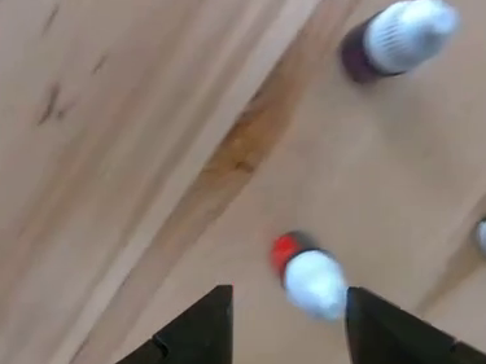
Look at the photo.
- How much do the fingers need to go left or right to get in line with the red-labelled food coloring bottle at (307, 275)? Reply in plain English.
- 0.4 centimetres to the right.
- How much approach distance remains between the fingertips and the red-labelled food coloring bottle at (307, 275)? Reply in plain English.
- The red-labelled food coloring bottle at (307, 275) is 1.4 centimetres ahead.
